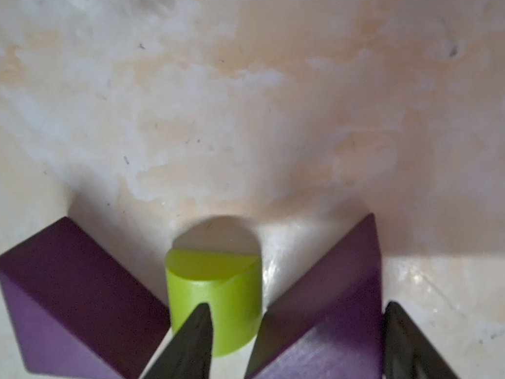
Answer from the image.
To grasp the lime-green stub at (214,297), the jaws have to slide left.
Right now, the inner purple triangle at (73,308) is 75mm from the gripper tips.
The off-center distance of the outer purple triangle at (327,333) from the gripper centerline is 10mm right.
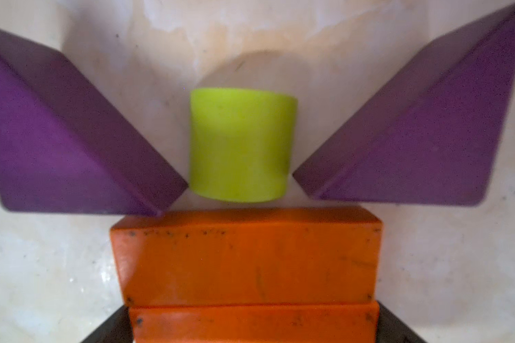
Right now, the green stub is 69mm from the gripper tips.
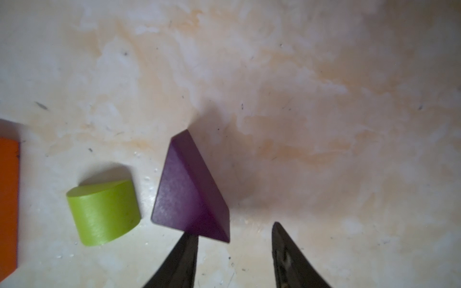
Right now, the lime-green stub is 74mm from the gripper tips.
